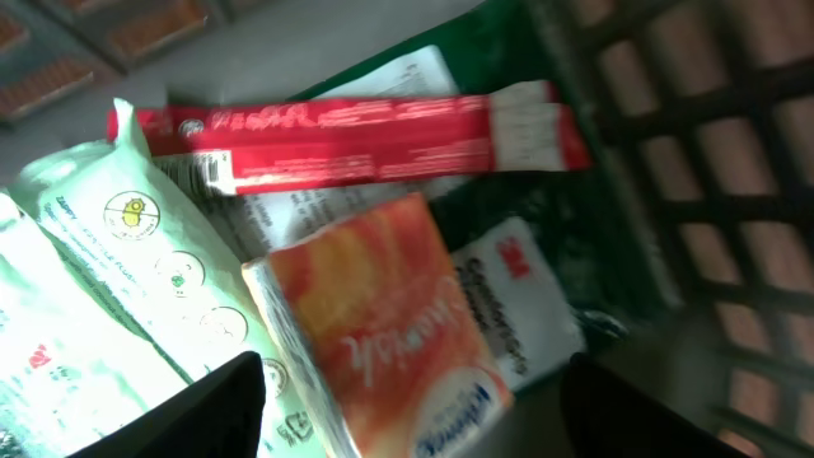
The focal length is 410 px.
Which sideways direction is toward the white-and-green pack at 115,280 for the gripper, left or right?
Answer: left
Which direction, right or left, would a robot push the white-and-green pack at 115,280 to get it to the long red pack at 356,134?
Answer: right
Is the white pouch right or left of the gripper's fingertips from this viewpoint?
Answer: left
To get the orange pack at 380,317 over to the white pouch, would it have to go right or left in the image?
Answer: left
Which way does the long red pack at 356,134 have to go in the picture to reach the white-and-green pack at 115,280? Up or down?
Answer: down
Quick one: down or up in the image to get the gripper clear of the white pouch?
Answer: down
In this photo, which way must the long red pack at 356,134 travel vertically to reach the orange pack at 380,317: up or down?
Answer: down
